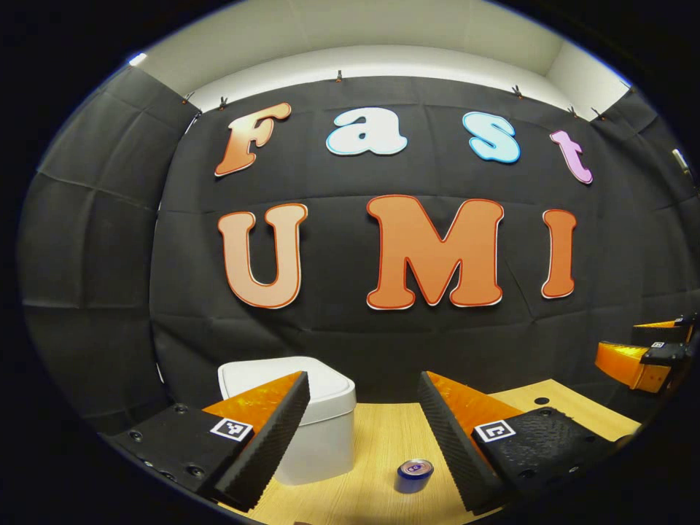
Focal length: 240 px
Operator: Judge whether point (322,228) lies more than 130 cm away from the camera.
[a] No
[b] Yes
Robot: a
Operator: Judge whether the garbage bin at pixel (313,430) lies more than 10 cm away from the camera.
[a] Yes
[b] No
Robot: a
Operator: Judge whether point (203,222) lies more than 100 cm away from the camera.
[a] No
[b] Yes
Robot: a
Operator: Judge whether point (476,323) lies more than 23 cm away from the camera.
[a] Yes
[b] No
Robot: a
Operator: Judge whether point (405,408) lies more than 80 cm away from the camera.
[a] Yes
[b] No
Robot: b
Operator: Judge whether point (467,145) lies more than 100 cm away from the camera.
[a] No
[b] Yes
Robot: a
